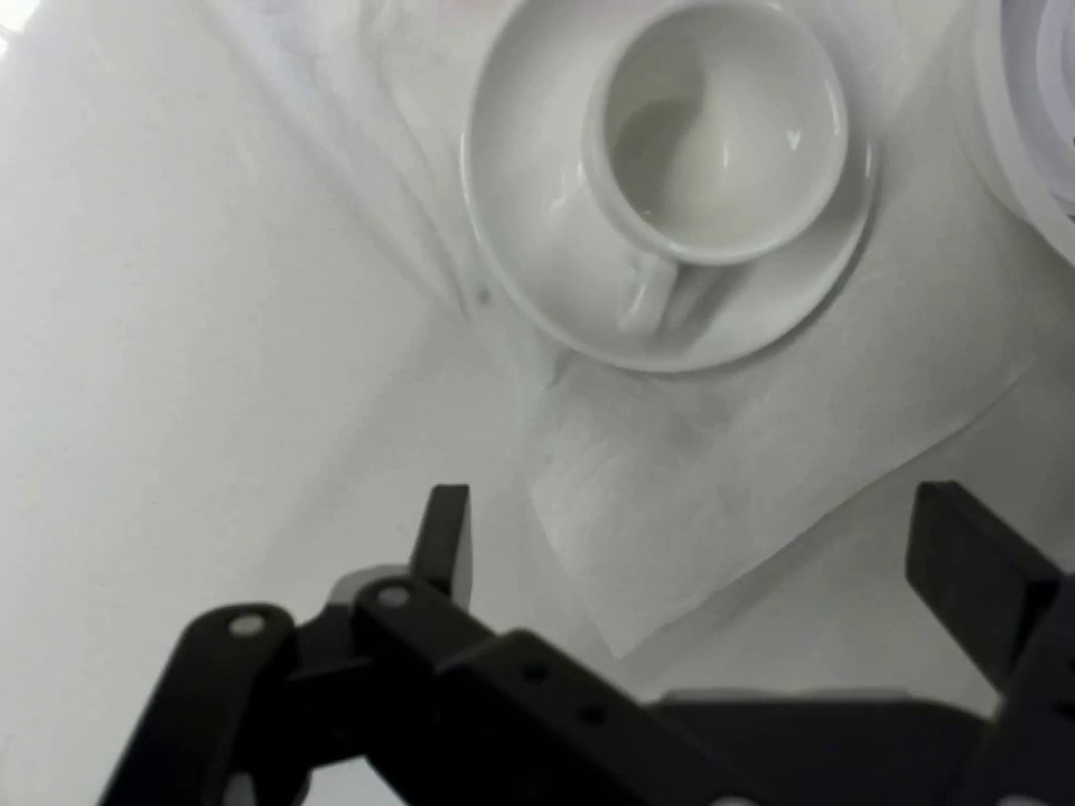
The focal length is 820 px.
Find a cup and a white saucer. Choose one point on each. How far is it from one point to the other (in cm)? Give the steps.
Cup: pixel (717, 115), depth: about 23.6 cm
White saucer: pixel (746, 303), depth: about 23.9 cm
Gap in the image plane: about 5.4 cm
Depth gap = 23.9 - 23.6 = 0.3 cm
Distance = sqrt(gap in the image plane^2 + depth gap^2) = sqrt(5.4^2 + 0.3^2) = 5.4 cm
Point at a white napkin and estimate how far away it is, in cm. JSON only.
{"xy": [692, 466], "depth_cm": 25.1}
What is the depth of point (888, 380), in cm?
25.8
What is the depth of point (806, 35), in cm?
19.0
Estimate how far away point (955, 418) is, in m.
0.26
